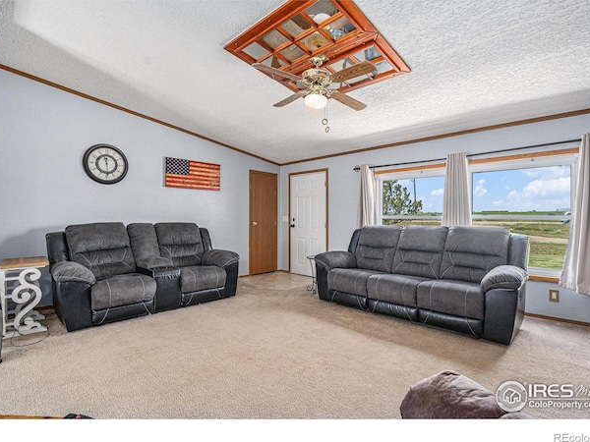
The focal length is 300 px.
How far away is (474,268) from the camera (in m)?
3.26

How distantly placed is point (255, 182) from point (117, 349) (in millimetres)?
3998

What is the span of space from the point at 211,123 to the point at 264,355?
11.3ft

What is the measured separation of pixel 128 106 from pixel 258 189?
2.61 m

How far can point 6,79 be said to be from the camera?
11.8 feet

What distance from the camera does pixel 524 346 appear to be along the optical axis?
2.62 m

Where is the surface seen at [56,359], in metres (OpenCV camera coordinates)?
(-1.86, 1.09, 2.42)

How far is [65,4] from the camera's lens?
2.44 m

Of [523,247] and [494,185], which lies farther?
[494,185]

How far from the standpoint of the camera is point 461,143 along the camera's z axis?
158 inches

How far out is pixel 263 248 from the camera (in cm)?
619

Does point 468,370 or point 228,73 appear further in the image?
point 228,73

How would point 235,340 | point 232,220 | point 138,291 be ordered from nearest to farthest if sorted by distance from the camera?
point 235,340 < point 138,291 < point 232,220

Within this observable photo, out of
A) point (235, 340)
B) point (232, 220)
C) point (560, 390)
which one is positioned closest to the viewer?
point (560, 390)

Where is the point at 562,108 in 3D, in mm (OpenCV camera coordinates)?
(2851, -1198, 3170)

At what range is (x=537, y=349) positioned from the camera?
8.40 ft

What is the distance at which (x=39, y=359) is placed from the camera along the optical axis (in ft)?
7.92

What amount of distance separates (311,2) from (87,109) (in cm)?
354

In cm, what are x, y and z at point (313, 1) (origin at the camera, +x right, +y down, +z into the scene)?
(12, -148, 204)

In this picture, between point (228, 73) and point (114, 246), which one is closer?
point (228, 73)

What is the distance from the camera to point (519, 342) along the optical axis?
2.70 m

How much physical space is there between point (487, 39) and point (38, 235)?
507 cm

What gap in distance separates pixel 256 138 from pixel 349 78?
2972 millimetres
